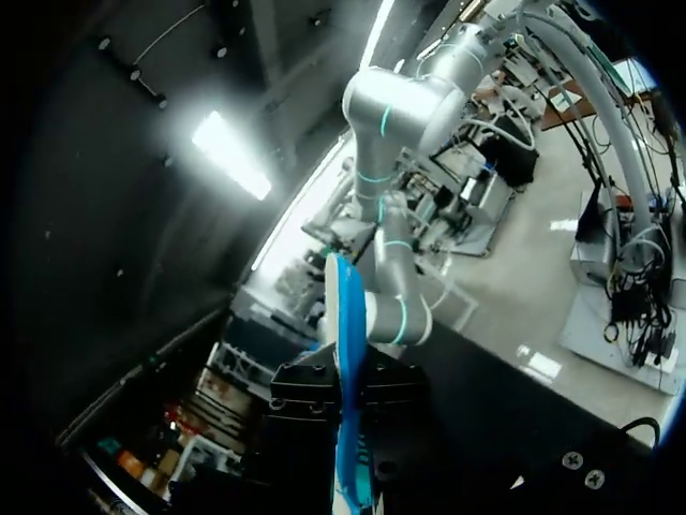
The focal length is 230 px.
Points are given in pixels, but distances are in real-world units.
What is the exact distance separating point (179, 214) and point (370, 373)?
3.064m

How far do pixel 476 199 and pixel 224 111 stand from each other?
2653 millimetres

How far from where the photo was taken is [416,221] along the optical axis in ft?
10.159

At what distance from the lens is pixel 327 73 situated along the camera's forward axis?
2681mm

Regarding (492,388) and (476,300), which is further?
(476,300)

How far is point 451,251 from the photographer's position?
2132 mm

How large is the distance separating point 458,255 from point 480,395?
1.894 meters

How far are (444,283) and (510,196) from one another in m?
1.149

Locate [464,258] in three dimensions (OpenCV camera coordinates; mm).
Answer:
(1083, -54, 1945)

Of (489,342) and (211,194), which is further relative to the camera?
(211,194)

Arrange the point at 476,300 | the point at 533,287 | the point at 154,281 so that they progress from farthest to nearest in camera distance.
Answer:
the point at 154,281, the point at 476,300, the point at 533,287

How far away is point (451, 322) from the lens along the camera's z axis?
1.628m

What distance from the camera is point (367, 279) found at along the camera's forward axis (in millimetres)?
1793

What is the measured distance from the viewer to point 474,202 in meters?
1.639

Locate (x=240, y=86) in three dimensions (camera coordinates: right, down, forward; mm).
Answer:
(-1169, -1901, 1657)

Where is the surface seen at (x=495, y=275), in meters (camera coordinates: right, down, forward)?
(1.096, 0.086, 1.448)

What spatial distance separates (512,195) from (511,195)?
1.9cm

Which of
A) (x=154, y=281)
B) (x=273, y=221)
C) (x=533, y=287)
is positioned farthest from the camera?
(x=273, y=221)

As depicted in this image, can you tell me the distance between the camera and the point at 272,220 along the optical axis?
14.438 ft

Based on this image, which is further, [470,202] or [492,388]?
[470,202]

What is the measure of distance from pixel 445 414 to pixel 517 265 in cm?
132.1

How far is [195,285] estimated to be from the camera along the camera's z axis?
344.8cm

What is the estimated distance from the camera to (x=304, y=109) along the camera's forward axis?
10.061 ft
